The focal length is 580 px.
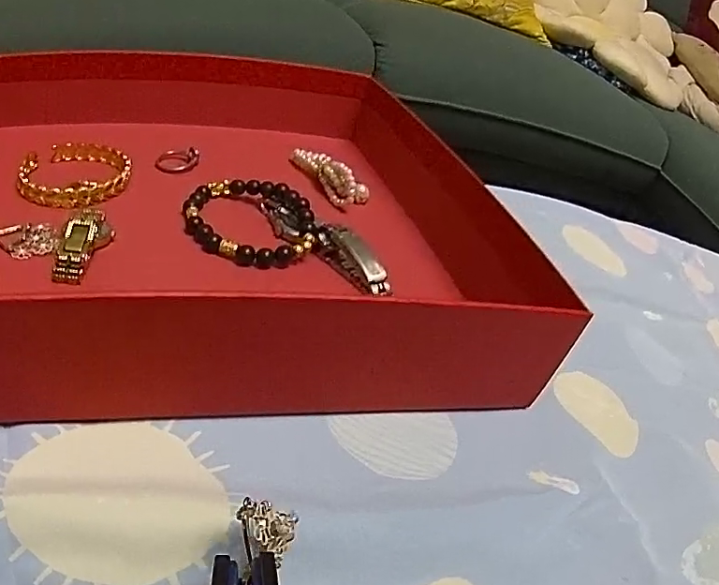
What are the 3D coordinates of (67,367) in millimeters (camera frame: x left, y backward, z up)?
(76, -138, -18)

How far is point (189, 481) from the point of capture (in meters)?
0.149

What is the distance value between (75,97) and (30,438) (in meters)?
0.236

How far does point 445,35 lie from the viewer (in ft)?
3.057

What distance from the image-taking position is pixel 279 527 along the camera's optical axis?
0.133 m

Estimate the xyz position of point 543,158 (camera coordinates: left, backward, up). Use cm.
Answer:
(-33.1, -99.1, 24.8)

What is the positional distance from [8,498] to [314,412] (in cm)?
9.7

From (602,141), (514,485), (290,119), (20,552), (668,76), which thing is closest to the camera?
(20,552)

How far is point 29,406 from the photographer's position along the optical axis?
0.142 metres

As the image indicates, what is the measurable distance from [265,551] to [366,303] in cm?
7.0

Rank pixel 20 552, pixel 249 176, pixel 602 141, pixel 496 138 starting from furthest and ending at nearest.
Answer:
1. pixel 602 141
2. pixel 496 138
3. pixel 249 176
4. pixel 20 552

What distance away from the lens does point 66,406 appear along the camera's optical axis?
0.146 metres

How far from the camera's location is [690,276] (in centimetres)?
41.0

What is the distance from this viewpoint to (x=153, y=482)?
0.145 m

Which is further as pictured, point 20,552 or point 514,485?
point 514,485

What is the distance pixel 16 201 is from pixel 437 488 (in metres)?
0.221

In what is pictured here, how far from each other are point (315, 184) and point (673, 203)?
101.7cm

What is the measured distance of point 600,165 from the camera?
40.94 inches

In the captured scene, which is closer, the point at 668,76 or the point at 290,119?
the point at 290,119

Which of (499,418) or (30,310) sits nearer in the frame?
(30,310)

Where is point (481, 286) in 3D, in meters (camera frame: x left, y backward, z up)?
(-0.054, -0.253, 0.004)

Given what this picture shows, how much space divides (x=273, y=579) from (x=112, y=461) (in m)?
0.068

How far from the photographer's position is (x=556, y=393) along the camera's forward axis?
23.2 cm
